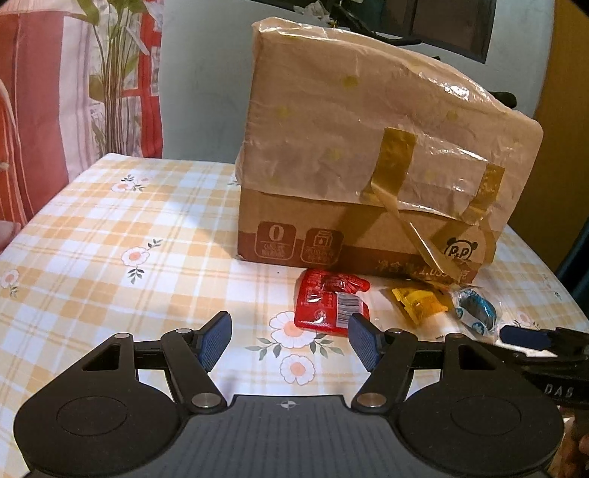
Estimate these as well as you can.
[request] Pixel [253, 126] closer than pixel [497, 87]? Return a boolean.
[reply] True
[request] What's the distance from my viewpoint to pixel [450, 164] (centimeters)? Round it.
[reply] 21 centimetres
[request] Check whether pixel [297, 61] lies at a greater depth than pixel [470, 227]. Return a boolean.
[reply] False
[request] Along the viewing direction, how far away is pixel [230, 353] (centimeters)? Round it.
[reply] 19 centimetres
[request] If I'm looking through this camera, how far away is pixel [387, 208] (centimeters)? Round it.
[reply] 22 centimetres
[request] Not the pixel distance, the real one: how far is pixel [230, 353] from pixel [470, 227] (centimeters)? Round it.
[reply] 25 centimetres
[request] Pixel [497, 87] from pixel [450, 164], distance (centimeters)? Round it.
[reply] 126 centimetres
